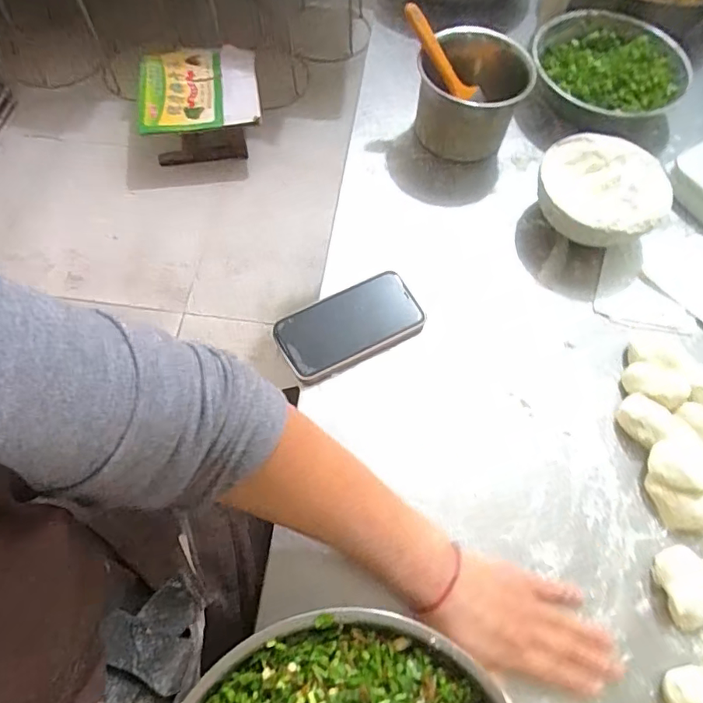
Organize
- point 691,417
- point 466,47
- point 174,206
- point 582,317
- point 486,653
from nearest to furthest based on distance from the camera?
point 486,653 → point 691,417 → point 582,317 → point 466,47 → point 174,206

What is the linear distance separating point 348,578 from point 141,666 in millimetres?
228

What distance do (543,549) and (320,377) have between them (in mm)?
255

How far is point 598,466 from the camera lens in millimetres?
480

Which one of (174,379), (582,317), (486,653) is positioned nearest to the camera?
(174,379)

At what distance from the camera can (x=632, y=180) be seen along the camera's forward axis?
542 millimetres

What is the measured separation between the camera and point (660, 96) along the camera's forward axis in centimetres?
63.6

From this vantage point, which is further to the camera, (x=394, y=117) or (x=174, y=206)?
(x=174, y=206)

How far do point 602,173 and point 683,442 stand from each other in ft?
0.974

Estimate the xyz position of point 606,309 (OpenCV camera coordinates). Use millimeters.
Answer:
(280, -46, 554)

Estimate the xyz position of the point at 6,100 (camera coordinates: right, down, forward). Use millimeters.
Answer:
(-1097, -798, 1606)

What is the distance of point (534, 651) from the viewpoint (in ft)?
1.290

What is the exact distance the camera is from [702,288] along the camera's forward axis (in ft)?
1.857

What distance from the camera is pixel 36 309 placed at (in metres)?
0.209

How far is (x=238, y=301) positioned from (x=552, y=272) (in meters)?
1.132

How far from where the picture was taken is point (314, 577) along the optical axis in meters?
0.478

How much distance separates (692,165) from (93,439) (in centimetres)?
70.8

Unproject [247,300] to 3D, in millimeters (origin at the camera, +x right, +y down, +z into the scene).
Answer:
(-319, -156, 1551)

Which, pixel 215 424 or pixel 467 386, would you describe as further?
pixel 467 386

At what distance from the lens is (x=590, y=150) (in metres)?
0.569

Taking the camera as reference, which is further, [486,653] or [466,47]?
[466,47]

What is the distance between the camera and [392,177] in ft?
2.088

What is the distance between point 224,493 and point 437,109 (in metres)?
0.496
